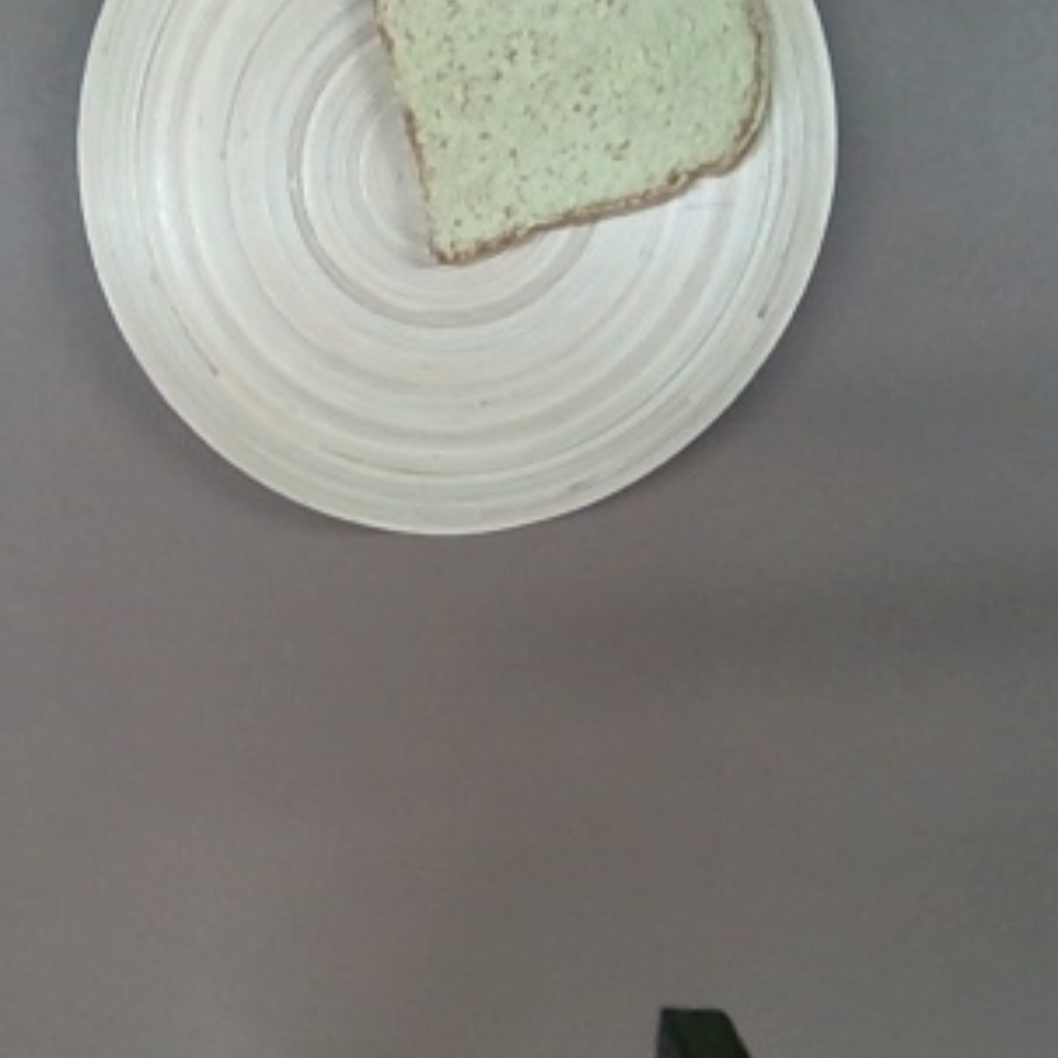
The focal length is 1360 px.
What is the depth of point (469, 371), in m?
0.58
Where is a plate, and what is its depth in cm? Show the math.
Pixel: (413, 396)
Edge pixels: (78, 143), (832, 143)
Apparent span = 832 − 78 = 754 px
Physical span ≈ 30.4 cm
Depth = focal length × physical span ÷ apparent span = 1360 × 30.4 ÷ 754 = 54.8 cm
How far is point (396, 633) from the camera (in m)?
0.63
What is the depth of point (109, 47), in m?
0.55
